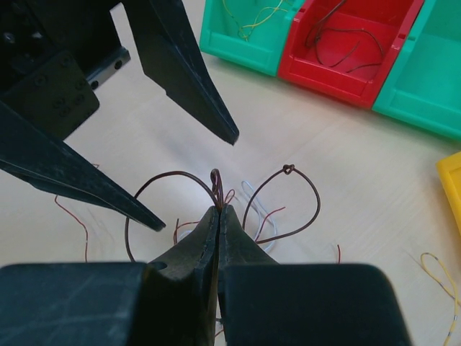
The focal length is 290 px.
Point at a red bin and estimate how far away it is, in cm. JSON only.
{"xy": [343, 59], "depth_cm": 38.4}
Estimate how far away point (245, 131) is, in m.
0.361
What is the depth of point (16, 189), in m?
0.373
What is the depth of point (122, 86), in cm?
42.4
